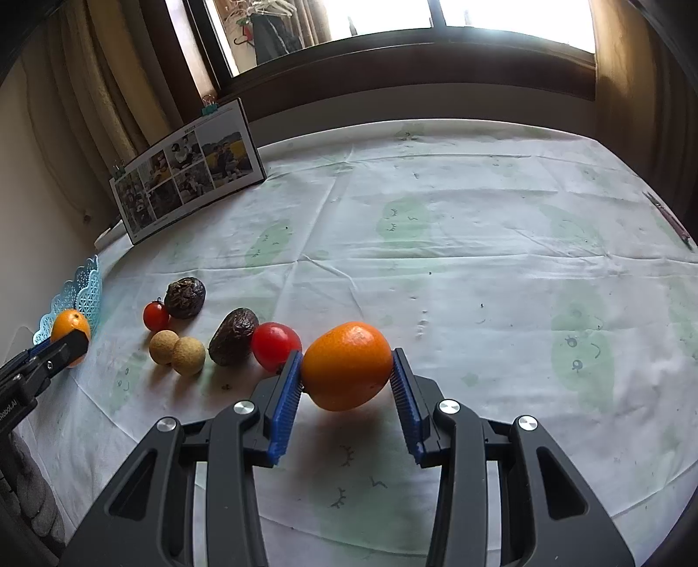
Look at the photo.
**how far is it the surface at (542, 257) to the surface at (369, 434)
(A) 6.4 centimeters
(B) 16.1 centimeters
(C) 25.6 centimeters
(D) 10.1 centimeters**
(B) 16.1 centimeters

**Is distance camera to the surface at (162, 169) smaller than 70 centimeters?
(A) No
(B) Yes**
(B) Yes

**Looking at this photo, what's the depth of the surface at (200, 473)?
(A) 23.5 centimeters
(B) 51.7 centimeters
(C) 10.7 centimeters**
(C) 10.7 centimeters

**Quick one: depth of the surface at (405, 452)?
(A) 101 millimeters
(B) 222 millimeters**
(A) 101 millimeters

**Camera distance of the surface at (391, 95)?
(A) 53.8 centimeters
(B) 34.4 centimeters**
(A) 53.8 centimeters

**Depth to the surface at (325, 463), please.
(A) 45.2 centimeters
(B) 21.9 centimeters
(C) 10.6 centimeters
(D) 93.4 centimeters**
(C) 10.6 centimeters

